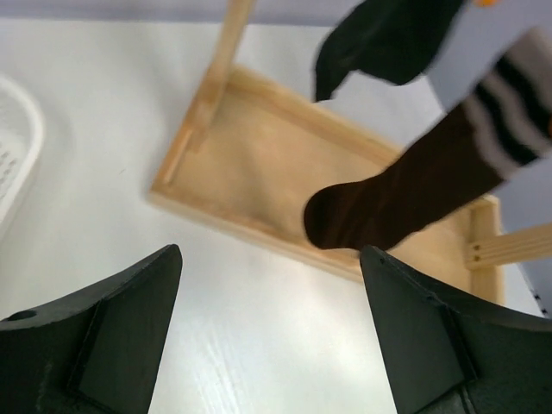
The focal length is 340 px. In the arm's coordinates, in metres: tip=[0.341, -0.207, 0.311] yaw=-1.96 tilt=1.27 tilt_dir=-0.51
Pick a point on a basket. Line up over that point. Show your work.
Basket: at (21, 120)
Spot straight below the gripper: (182, 310)
Error right in the picture ≈ -0.193 m
Error up in the picture ≈ 0.179 m
Picture right, in the arm's axes = (cos(yaw), sin(yaw)) = (cos(-1.96), sin(-1.96)) = (-0.379, -0.925)
Picture up, in the arm's axes = (-sin(yaw), cos(yaw)) = (0.925, -0.379)
Move = error right * picture right + error up * picture up = -0.193 * (-0.379, -0.925) + 0.179 * (0.925, -0.379) = (0.239, 0.111) m
Target = tip + move = (0.341, -0.207) + (0.239, 0.111) = (0.580, -0.096) m
Distance to move = sqrt(0.239^2 + 0.111^2) = 0.264 m
Already lined up (within 0.02 m)? 0.264 >= 0.02, so no
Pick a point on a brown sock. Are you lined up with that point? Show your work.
Brown sock: at (495, 133)
Spot straight below the gripper: (182, 310)
Error right in the picture ≈ 0.141 m
Error up in the picture ≈ 0.088 m
Picture right, in the arm's axes = (cos(yaw), sin(yaw)) = (cos(-1.96), sin(-1.96)) = (-0.379, -0.925)
Picture up, in the arm's axes = (-sin(yaw), cos(yaw)) = (0.925, -0.379)
Move = error right * picture right + error up * picture up = 0.141 * (-0.379, -0.925) + 0.088 * (0.925, -0.379) = (0.028, -0.164) m
Target = tip + move = (0.341, -0.207) + (0.028, -0.164) = (0.369, -0.371) m
Distance to move = sqrt(0.028^2 + (-0.164)^2) = 0.166 m
Lined up (within 0.02 m)? 0.166 >= 0.02, so no
